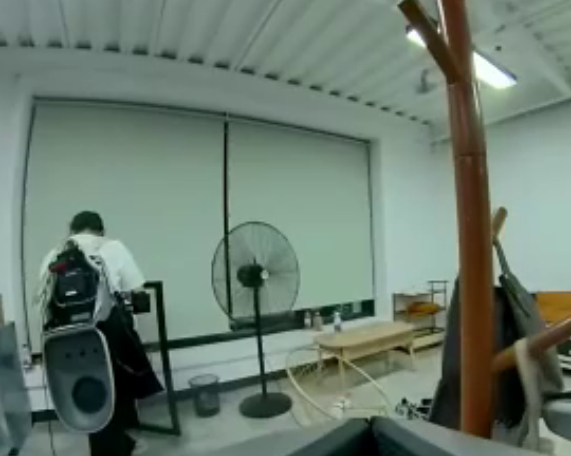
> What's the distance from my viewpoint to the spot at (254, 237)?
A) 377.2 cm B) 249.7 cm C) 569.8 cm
A) 377.2 cm
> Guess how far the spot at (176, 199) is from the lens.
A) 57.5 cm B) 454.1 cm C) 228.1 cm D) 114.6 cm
B) 454.1 cm
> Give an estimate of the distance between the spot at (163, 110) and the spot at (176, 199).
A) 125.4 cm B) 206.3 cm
A) 125.4 cm
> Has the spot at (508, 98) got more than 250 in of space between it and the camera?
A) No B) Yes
A) No
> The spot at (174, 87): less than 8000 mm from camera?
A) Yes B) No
A) Yes
